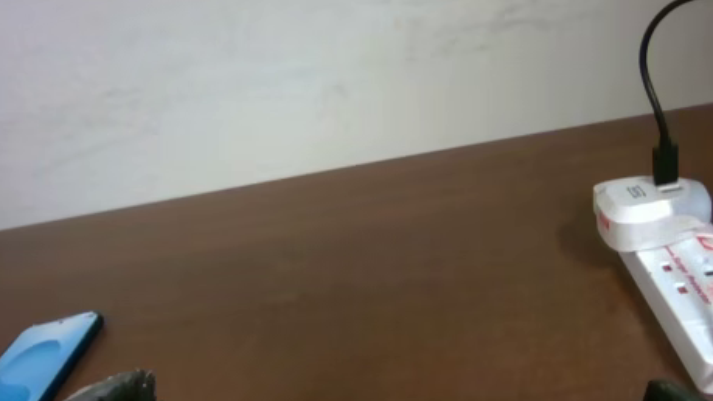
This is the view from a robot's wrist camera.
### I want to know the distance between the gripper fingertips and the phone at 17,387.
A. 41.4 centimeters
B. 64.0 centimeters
A

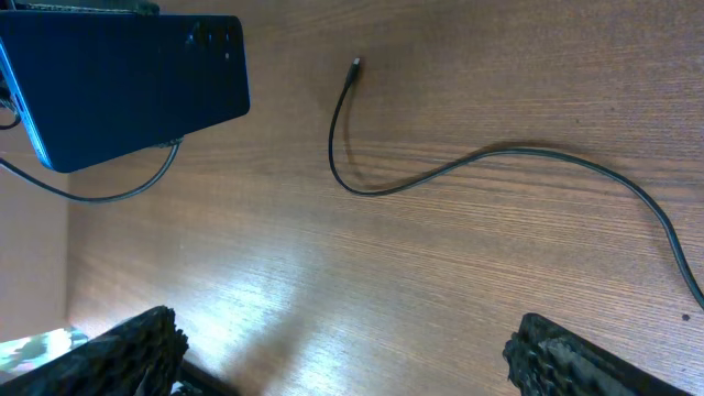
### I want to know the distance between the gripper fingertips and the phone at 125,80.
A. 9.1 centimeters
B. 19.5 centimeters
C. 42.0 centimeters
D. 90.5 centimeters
B

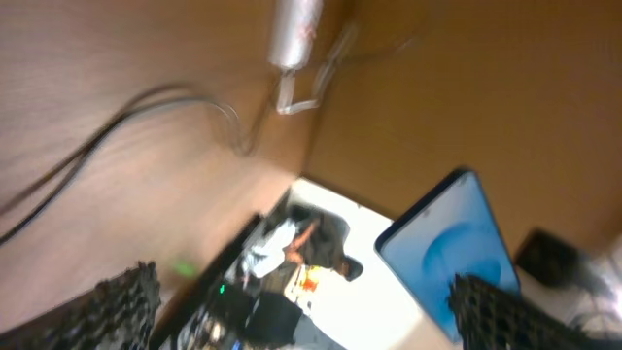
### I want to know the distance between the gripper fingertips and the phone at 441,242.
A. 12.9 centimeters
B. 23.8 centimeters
A

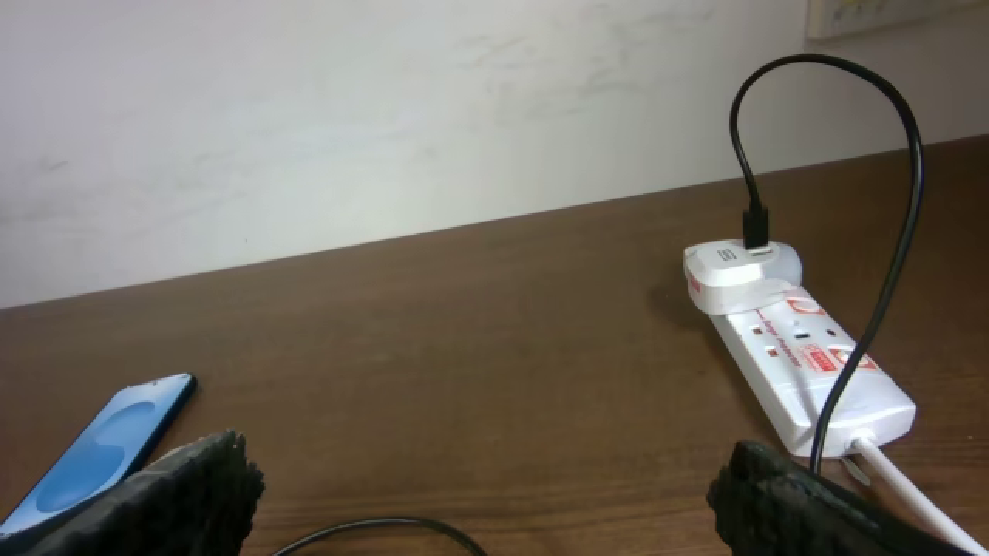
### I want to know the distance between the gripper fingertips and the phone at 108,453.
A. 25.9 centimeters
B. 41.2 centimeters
B

